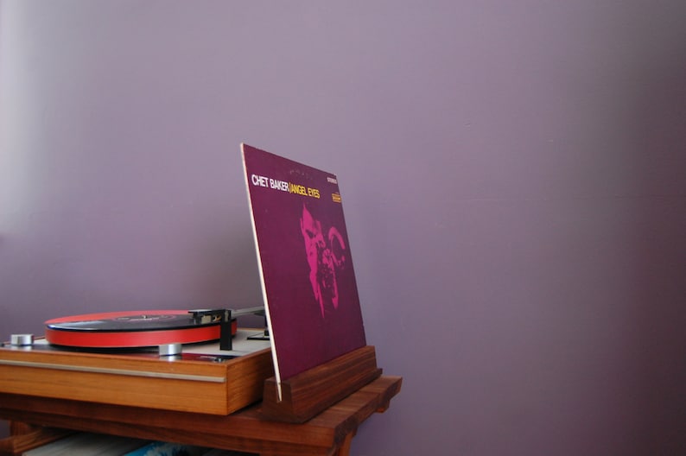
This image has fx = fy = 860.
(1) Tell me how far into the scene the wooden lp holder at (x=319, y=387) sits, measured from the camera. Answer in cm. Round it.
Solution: I'd estimate 120 cm.
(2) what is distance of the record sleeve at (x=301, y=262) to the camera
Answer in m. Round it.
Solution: Close to 1.28 m.
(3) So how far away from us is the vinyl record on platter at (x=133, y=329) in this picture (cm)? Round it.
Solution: It's 128 cm away.
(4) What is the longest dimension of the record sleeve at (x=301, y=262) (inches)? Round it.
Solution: I'd say 12 in.
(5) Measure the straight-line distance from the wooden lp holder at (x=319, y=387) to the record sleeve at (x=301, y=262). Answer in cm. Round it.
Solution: It comes to 19 cm.
